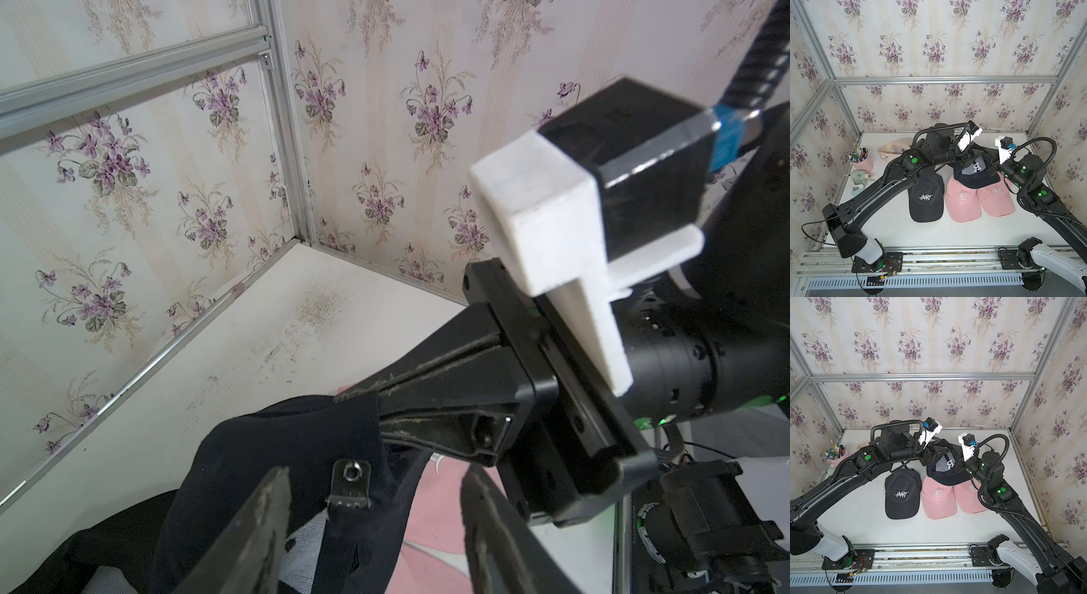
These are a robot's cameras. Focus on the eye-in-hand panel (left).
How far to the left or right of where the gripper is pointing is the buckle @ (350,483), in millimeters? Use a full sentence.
Measured sideways from the fingers, the position of the buckle @ (350,483) is 10 mm to the left.
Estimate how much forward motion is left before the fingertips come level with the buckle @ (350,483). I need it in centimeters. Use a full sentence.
In the gripper's forward direction, the gap from the tips to the buckle @ (350,483) measures 2.0 cm.
